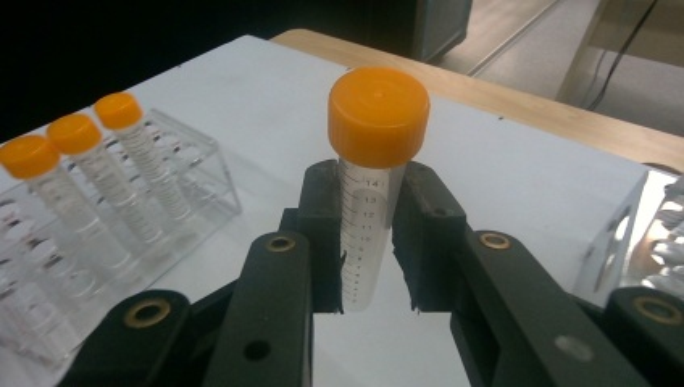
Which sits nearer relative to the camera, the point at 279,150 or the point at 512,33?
the point at 279,150

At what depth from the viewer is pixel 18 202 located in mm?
210

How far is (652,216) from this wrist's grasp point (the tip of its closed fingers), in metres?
0.166

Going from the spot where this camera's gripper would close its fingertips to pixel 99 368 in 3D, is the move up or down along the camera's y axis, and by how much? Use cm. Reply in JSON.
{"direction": "down", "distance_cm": 1.7}

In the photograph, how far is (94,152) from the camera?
0.588ft

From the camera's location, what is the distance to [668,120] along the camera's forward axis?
1.501 m

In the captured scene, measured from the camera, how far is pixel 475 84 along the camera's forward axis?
45.3cm

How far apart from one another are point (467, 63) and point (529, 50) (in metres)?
0.441

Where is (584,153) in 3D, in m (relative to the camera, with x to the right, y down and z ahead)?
(0.225, -0.036, 0.322)

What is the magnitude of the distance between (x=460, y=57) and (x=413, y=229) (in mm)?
2130

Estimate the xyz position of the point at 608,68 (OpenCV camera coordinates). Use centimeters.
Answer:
(91.8, -42.9, 119.4)

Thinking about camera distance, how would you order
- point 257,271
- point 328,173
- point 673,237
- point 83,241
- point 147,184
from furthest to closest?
point 147,184
point 83,241
point 673,237
point 328,173
point 257,271

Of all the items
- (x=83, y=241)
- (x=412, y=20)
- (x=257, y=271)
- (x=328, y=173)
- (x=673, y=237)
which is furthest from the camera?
(x=412, y=20)

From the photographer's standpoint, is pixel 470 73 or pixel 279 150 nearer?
pixel 279 150

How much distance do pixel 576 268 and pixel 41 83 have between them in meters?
0.790

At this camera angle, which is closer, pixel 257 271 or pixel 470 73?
pixel 257 271

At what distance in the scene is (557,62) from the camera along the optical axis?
1.909 metres

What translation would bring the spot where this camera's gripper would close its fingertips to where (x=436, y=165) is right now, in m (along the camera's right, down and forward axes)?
(0.077, -0.032, 0.206)

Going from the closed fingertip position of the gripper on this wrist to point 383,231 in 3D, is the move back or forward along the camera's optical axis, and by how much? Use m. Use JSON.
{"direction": "back", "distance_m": 0.022}

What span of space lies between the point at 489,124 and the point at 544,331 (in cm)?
34.3

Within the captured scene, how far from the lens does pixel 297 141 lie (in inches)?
13.90

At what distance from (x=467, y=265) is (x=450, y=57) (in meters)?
2.120

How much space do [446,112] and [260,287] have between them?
14.09 inches

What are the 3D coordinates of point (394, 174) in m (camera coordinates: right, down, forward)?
(0.011, -0.004, 0.073)

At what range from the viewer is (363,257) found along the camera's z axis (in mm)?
98

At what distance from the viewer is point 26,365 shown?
0.211 meters

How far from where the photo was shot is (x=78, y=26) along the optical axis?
24.06 inches
